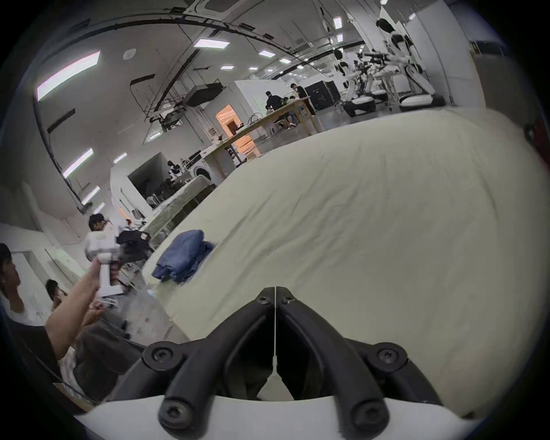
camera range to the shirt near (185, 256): 42 centimeters
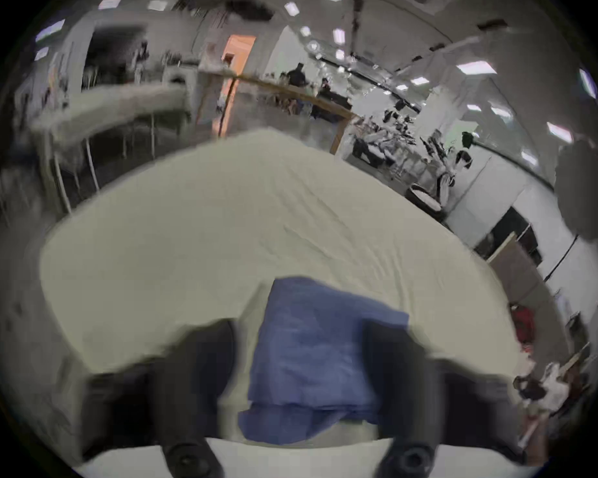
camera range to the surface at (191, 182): 37 centimeters
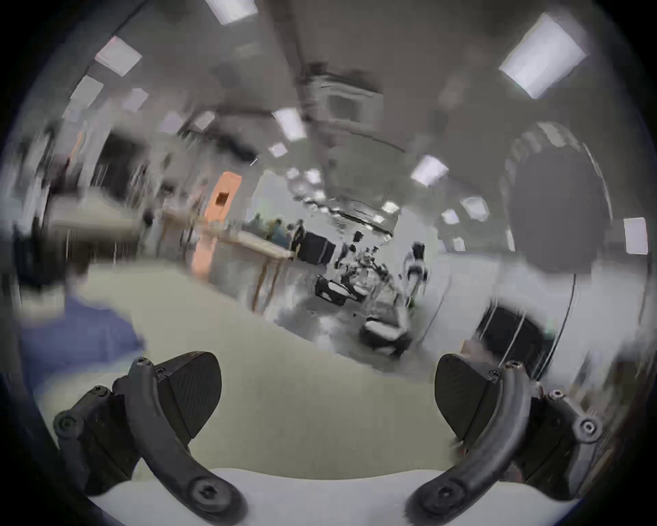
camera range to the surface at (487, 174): 422 centimeters
